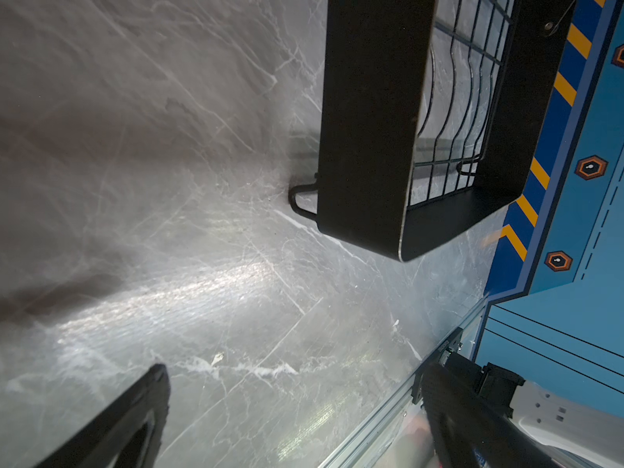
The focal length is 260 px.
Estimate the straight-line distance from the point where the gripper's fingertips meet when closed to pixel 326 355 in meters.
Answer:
0.16

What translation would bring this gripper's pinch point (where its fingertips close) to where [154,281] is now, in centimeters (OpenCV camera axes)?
(-6.9, -2.8, 2.4)

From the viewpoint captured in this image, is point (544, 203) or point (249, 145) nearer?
point (249, 145)

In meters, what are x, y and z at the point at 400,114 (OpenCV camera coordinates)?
(0.033, -0.043, 0.101)

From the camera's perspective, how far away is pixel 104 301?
0.11 metres

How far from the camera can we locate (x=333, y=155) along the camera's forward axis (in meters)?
0.13

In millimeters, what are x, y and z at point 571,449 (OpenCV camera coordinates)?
(334, 259, 359)

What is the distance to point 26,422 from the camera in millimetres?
99

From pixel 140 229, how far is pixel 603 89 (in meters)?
0.83

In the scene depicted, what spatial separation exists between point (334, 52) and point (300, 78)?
0.03 m

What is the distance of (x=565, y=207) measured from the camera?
607mm

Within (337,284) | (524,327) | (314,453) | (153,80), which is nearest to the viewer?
(153,80)

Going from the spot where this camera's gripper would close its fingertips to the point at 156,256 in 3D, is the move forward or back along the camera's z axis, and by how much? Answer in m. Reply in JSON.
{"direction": "forward", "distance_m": 0.021}

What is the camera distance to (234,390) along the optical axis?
175 mm

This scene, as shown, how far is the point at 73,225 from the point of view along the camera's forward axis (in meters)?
0.09

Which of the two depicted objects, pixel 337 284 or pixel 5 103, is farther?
pixel 337 284

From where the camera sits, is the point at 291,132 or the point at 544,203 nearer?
the point at 291,132

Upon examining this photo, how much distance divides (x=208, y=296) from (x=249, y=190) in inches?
2.31

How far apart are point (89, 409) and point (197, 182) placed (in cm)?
10.8

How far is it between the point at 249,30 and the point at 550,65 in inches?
12.37

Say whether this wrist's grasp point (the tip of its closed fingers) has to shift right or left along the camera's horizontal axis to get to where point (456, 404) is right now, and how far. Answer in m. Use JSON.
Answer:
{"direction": "right", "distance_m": 0.048}

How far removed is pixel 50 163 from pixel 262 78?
0.09 m

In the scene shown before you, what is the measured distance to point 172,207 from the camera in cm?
11.7

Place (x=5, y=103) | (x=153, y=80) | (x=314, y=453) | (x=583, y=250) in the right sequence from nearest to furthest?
(x=5, y=103) → (x=153, y=80) → (x=314, y=453) → (x=583, y=250)

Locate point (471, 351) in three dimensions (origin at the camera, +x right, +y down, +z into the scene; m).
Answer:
(0.455, 0.315, 0.780)

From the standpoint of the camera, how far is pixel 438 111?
26.8 centimetres

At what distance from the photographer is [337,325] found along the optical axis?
0.24 meters
